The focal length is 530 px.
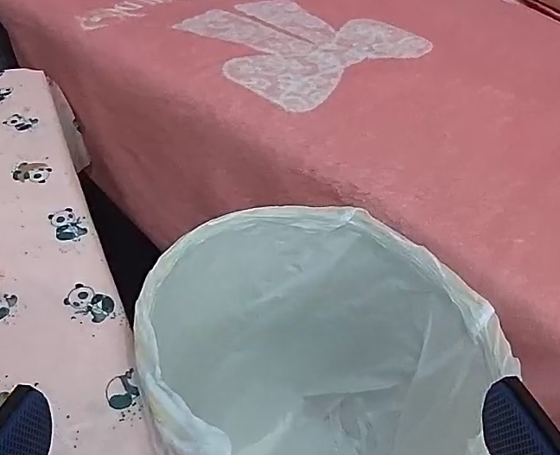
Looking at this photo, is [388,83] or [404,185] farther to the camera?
[388,83]

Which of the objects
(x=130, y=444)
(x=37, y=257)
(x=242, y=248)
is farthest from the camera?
(x=242, y=248)

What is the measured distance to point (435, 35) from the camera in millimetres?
641

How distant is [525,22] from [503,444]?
0.81 meters

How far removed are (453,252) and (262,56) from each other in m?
0.28

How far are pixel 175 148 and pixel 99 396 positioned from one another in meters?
0.29

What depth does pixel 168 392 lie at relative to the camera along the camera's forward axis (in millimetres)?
278

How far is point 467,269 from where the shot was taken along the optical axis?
1.222 ft

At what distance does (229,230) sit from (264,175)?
3.37 inches

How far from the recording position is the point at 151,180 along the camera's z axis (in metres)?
0.58

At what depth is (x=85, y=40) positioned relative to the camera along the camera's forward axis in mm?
556

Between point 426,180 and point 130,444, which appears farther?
point 426,180

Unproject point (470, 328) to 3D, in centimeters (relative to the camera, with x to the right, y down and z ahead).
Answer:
(13.5, 7.1, 35.8)

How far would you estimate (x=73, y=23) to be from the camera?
57.3cm

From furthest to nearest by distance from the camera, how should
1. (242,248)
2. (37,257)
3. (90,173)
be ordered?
(90,173) > (242,248) > (37,257)

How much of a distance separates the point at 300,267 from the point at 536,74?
0.41 metres

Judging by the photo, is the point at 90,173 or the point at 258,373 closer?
the point at 258,373

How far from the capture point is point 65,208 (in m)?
0.40

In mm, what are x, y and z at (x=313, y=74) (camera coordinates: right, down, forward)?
(33, -152, 518)

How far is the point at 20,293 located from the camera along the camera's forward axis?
0.34m

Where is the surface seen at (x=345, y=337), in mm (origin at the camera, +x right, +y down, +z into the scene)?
(59, 98, 472)

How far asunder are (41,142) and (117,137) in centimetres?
13.5

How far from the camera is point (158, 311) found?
0.34 metres
